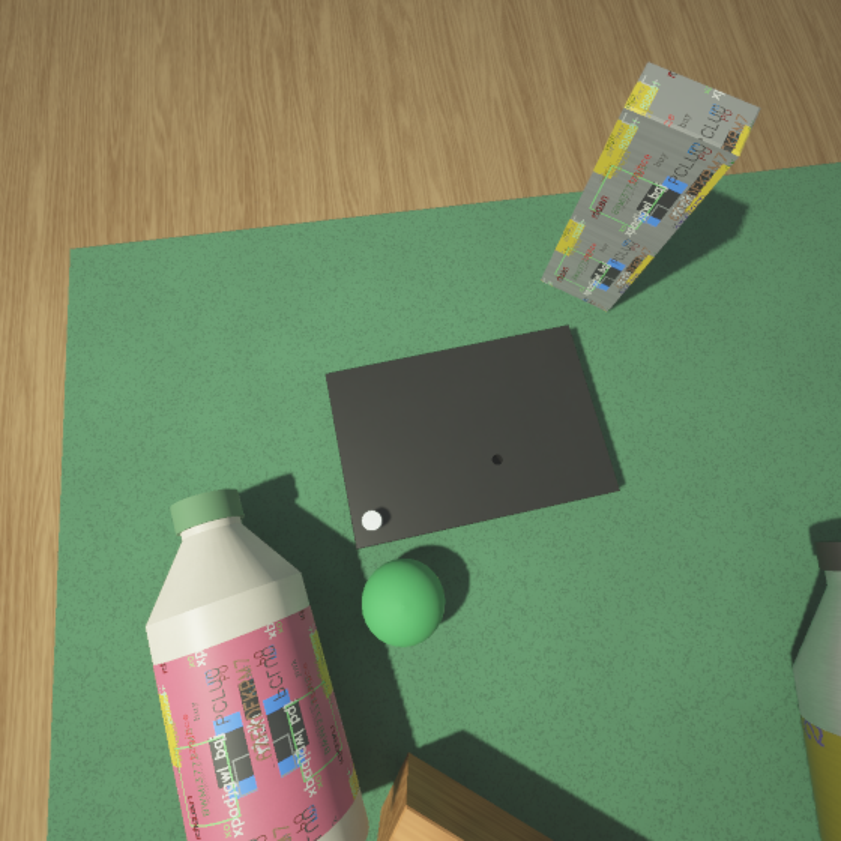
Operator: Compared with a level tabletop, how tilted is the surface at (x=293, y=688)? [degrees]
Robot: 49 degrees
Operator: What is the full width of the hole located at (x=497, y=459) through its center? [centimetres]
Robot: 0.6 cm
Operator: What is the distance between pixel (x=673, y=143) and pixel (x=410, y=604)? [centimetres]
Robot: 21.1 cm
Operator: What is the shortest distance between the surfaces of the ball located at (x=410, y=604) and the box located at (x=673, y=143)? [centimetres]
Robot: 17.9 cm
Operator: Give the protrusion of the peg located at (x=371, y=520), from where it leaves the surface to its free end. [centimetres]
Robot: 0.8 cm
